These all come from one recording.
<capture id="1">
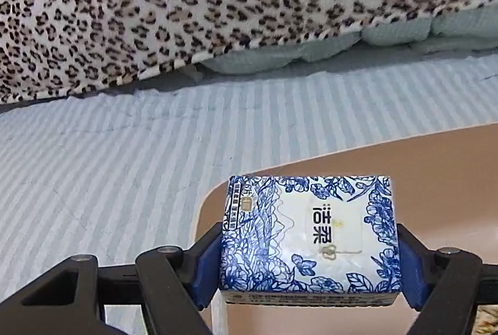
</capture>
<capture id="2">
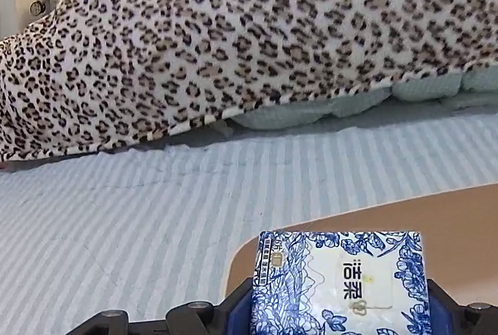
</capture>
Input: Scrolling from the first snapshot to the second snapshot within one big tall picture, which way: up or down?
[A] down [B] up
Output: B
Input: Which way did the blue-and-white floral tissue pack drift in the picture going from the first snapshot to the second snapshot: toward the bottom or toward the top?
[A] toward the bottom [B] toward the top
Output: A
